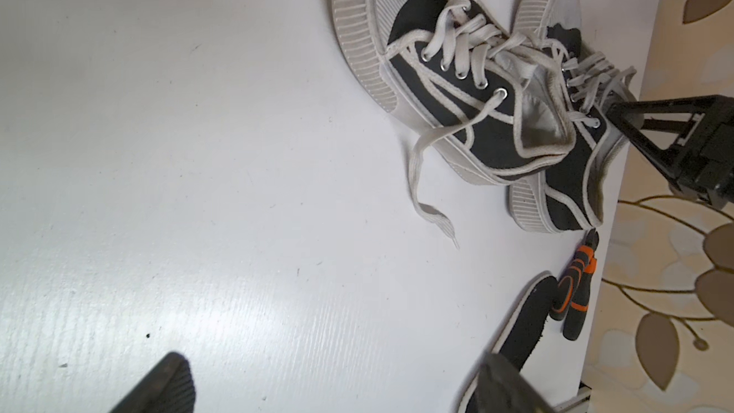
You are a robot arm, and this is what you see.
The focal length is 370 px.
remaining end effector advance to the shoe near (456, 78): 18.9 centimetres.
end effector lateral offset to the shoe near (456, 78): 8.4 centimetres right.
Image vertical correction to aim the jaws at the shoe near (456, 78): Up.
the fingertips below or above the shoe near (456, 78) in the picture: Below.
